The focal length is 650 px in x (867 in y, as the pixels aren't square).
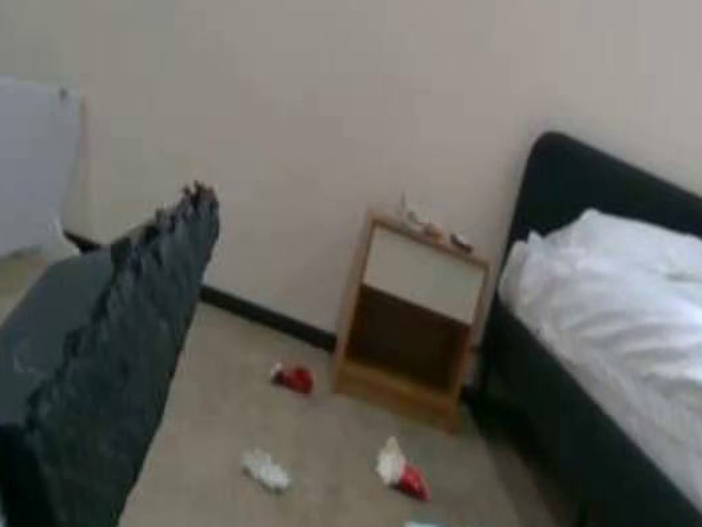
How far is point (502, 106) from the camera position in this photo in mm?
2327

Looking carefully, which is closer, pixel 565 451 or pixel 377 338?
pixel 565 451

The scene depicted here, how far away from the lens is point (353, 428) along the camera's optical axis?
1879 mm

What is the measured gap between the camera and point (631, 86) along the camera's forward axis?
2.313 metres

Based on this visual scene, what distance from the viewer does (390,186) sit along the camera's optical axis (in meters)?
2.367

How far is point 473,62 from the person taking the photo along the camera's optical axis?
230.7 cm

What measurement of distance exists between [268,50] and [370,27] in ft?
1.190

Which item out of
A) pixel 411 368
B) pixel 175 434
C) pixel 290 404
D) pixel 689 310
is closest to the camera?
pixel 689 310

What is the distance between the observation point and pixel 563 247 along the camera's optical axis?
203.1 cm

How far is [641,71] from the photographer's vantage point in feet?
7.559

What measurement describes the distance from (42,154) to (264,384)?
35.30 inches

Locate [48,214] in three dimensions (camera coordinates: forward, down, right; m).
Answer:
(2.269, -0.128, -0.983)

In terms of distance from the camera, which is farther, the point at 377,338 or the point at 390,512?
the point at 377,338

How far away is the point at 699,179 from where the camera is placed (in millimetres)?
2357

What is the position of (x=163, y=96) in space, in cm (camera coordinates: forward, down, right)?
(233.6, -44.2, -64.2)

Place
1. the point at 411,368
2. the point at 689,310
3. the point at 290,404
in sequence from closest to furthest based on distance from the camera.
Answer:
the point at 689,310 → the point at 290,404 → the point at 411,368

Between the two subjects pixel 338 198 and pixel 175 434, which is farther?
pixel 338 198

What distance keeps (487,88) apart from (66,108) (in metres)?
1.427

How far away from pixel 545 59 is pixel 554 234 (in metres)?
0.489

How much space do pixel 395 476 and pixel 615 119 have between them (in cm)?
138.7

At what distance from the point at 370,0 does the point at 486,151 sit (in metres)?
0.587

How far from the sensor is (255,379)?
1.959m

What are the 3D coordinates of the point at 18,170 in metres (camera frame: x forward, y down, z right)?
(2.008, -0.209, -0.958)
